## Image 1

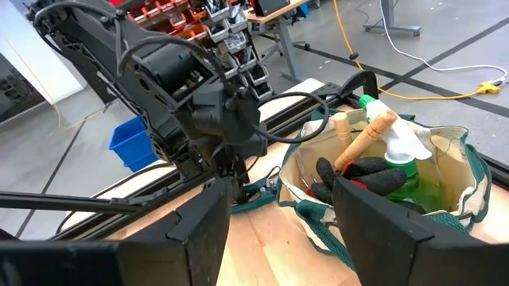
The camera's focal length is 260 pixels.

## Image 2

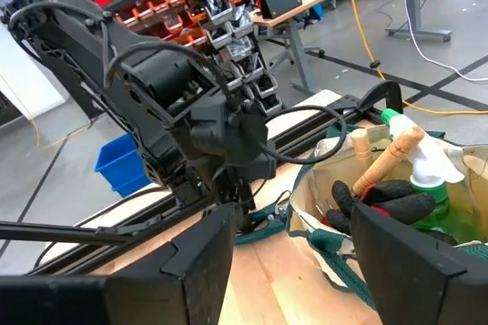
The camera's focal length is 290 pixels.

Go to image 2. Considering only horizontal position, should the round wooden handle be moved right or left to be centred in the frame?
left
